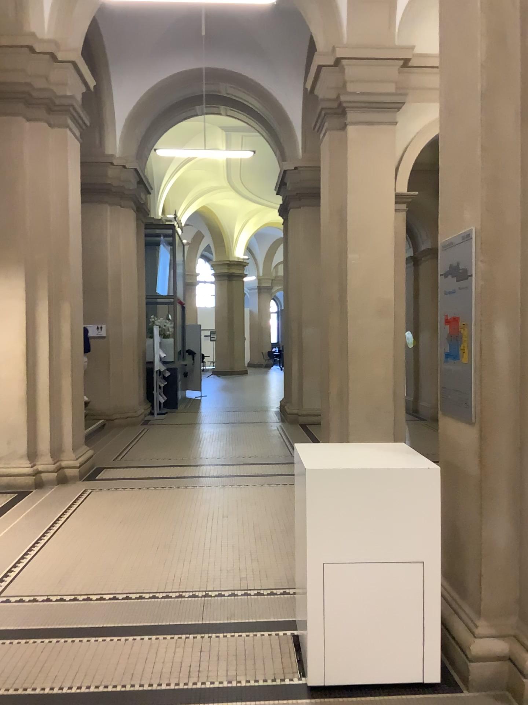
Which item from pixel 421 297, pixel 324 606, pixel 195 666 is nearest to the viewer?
pixel 324 606

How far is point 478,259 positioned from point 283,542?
2652 millimetres

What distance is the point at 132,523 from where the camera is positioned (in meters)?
4.75

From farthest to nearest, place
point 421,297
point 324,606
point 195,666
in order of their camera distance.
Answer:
1. point 421,297
2. point 195,666
3. point 324,606

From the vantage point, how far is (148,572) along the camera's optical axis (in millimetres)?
3887

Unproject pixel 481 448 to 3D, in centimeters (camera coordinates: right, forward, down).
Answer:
(100, 269, 48)

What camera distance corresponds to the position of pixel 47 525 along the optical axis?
4.68 meters

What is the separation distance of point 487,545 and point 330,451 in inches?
32.3

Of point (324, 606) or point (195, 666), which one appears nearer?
point (324, 606)

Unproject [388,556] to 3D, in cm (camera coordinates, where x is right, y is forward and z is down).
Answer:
(55, 259, 94)

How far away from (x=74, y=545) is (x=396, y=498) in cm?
275

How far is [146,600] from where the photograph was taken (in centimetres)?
350

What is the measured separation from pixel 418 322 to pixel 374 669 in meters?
1.77

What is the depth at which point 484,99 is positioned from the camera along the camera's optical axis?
8.86 feet

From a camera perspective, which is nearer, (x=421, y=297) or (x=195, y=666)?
(x=195, y=666)

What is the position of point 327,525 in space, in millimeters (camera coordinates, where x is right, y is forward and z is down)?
(284, 2578, 797)

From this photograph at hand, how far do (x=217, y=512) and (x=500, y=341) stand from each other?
315cm

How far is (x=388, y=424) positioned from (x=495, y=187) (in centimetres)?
132

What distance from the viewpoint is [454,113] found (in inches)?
116

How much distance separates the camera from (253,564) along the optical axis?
3.99 meters

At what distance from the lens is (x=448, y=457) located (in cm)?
306

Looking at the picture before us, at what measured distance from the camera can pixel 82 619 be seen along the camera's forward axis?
326 cm
